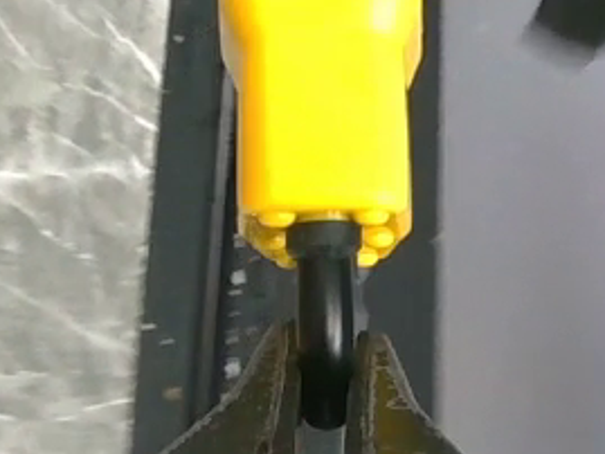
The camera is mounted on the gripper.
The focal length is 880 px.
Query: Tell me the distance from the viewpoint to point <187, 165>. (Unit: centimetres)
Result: 38 cm
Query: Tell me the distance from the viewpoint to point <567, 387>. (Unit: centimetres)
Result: 49 cm
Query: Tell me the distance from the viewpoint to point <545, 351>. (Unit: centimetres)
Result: 48 cm
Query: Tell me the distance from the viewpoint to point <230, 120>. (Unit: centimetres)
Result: 39 cm
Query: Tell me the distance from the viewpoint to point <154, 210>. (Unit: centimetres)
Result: 36 cm
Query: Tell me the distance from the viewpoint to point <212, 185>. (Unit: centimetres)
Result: 38 cm
